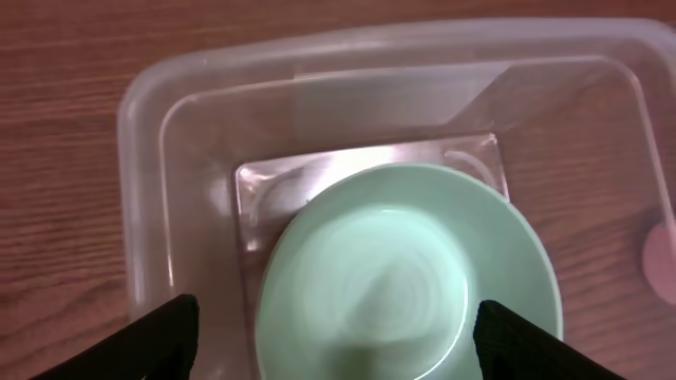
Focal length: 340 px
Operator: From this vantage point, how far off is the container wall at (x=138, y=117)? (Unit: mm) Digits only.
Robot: 94
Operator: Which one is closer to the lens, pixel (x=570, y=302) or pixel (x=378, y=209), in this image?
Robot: pixel (x=378, y=209)
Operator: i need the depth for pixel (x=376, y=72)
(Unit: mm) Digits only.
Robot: 118
